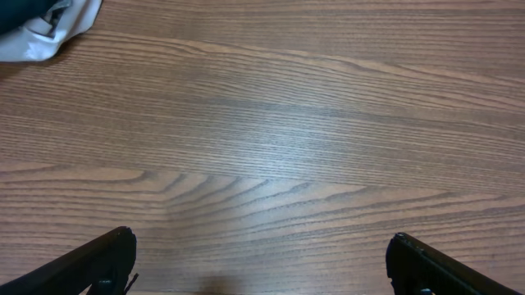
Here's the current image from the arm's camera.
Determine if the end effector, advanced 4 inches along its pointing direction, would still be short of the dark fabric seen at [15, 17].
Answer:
yes
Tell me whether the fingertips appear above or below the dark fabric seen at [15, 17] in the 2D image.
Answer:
below
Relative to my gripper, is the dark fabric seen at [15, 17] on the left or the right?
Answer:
left
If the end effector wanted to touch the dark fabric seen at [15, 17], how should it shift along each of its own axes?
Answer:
left: 8.8 inches, up: 2.9 inches, forward: 7.7 inches
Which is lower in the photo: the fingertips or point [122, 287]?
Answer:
point [122, 287]
